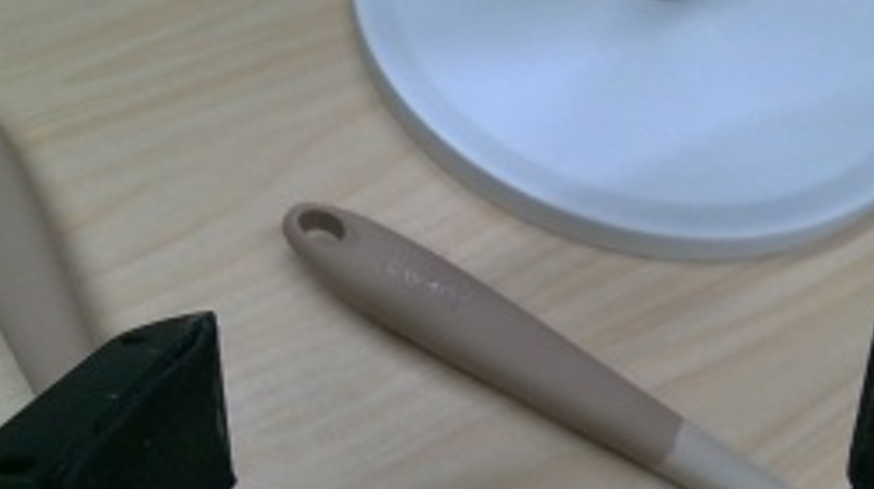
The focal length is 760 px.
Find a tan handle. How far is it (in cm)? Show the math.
Location: (382, 274)
Edges: (288, 221), (674, 441)
Size in pixels = √((674 - 288)² + (441 - 221)²) = 444 px
True size ≈ 11.6 cm
Depth = focal length · true size / size in pixels = 760 · 11.6 / 444 = 19.9 cm
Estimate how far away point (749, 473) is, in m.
0.19
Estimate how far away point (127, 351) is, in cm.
8.7
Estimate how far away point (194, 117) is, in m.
0.23
